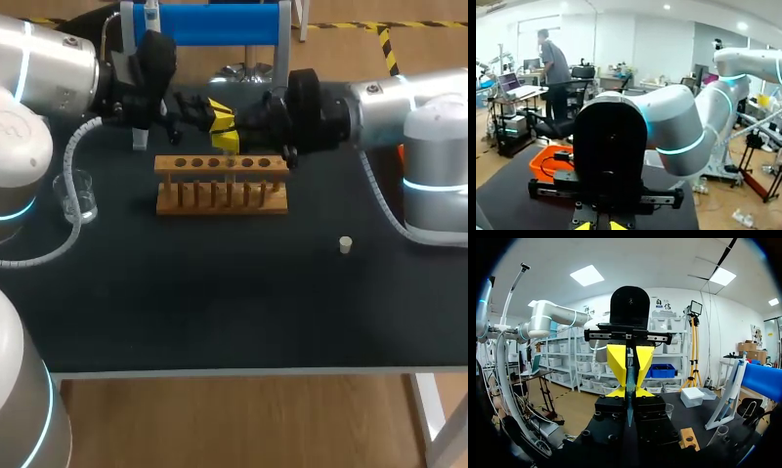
1. What's the as-the-crow-flies distance from the surface at 520,168 to the surface at 674,25?
1. 37.3 feet
2. 17.0 feet
2.
2. camera to the surface at 603,80 distance pls
1. 20.5 feet
2. 7.8 feet
3. 12.6 feet
3.
3. Tell me: the surface at 713,66 or the surface at 716,179, which is nearer the camera?
1. the surface at 713,66
2. the surface at 716,179
2.
4. What is the distance between the surface at 713,66 and the surface at 716,179, measured point to point?
1. 60.4 feet
2. 12.5 feet
3. 27.5 feet
4. 5.7 feet
2.
